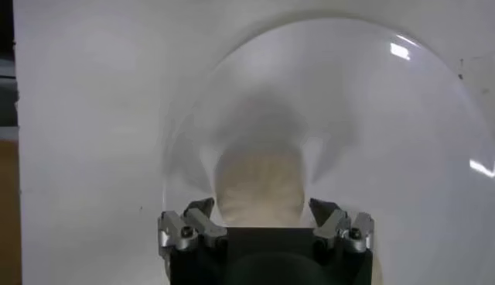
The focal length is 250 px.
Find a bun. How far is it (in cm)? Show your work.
Position in the image: (259, 186)
Edges: (215, 185), (303, 185)
Size in pixels = 303 - 215 = 88 px
Actual size ≈ 9.0 cm
Distance from the camera = focal length × actual size / size in pixels = 250 × 9.0 / 88 = 25.6 cm
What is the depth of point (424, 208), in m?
0.256
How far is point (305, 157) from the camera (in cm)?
24.9
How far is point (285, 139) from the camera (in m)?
0.246
